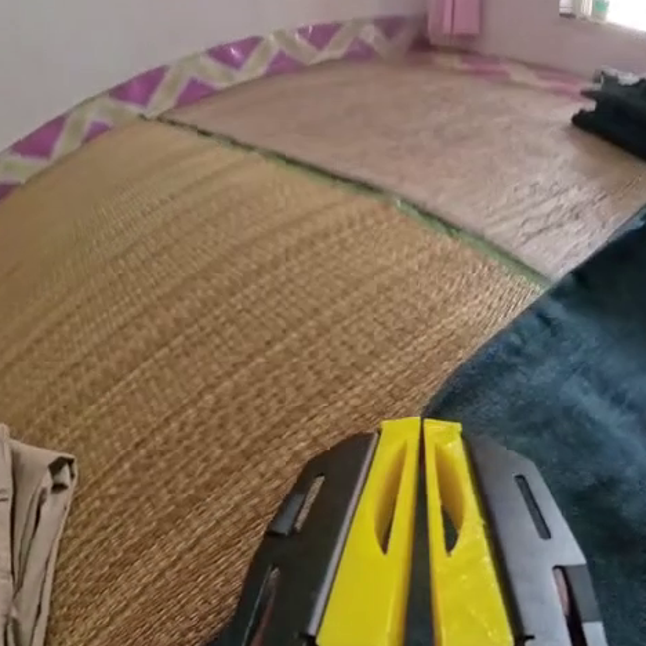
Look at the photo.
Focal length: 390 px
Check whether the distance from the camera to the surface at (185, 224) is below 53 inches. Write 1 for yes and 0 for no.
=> 1
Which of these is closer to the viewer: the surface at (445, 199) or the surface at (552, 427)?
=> the surface at (552, 427)
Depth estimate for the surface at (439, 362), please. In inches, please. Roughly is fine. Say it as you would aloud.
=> thirteen inches
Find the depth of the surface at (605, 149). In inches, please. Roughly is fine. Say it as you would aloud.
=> twenty-eight inches
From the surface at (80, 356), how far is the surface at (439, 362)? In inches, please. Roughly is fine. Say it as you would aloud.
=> seventeen inches
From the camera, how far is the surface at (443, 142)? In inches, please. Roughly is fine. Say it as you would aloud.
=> thirty inches
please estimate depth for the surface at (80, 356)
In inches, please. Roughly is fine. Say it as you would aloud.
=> eighteen inches
